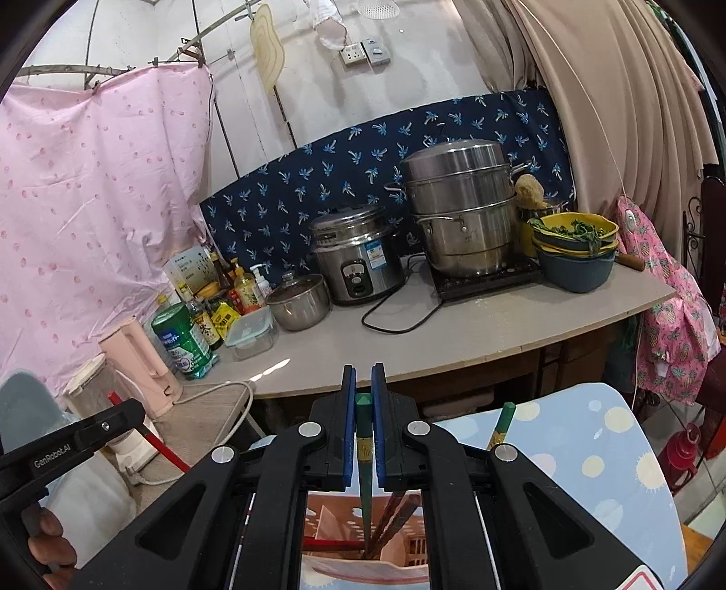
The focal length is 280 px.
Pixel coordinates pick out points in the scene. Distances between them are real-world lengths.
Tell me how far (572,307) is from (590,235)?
163 millimetres

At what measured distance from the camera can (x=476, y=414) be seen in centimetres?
40.4

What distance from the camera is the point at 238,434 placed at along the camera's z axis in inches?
22.07

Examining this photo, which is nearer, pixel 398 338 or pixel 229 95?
pixel 398 338

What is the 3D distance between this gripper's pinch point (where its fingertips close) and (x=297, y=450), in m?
0.064

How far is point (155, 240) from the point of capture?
78.6 centimetres

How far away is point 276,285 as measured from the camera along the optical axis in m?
1.162

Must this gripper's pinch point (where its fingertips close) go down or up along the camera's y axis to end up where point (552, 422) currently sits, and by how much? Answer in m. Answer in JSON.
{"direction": "down", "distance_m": 0.139}

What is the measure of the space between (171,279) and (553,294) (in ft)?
3.994

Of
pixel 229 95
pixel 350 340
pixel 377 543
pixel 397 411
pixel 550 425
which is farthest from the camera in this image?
pixel 229 95

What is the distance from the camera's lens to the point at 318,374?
0.585m

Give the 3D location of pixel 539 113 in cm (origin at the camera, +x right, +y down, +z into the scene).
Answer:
(61.7, -67.6, 67.4)

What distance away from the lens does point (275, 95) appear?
2.859ft

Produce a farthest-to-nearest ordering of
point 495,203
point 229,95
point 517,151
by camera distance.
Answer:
1. point 229,95
2. point 517,151
3. point 495,203

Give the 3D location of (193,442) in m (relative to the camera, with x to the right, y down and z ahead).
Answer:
(-0.337, 0.270, 0.430)

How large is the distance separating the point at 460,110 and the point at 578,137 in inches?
16.91

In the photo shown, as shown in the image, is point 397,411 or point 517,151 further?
point 517,151

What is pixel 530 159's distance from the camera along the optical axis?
749 millimetres

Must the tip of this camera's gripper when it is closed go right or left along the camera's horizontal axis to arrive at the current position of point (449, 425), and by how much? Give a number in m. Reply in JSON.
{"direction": "right", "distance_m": 0.133}

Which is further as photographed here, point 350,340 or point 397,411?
point 350,340

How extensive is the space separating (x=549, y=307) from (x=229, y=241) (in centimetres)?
116.1

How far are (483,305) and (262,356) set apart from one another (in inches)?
23.14

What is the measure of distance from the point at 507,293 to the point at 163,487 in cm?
85.5

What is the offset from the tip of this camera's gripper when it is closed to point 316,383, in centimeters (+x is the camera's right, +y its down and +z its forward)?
(-10.2, 12.6, 43.2)

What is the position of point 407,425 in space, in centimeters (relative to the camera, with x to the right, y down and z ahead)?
(1.3, 3.6, 7.9)

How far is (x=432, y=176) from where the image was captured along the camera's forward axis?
0.571m

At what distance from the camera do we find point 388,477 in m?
0.064
